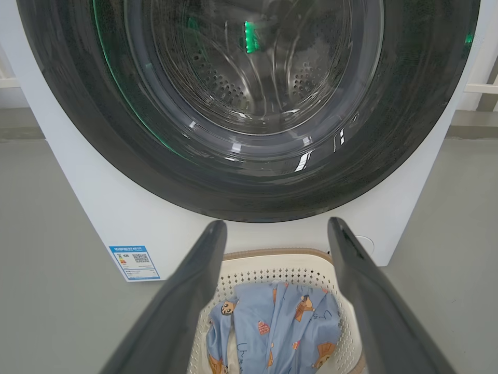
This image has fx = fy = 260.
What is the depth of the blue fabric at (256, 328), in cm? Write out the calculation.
Physical span ~ 20.7 cm
Opposite edges: (210, 328), (340, 328)
Span in pixels = 340 - 210 = 130 px
Distance = focal length * physical span / span in pixels = 260 * 20.7 / 130 = 41.4 cm
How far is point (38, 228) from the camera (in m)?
0.66
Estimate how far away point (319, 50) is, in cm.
34.0
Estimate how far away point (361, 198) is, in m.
0.45
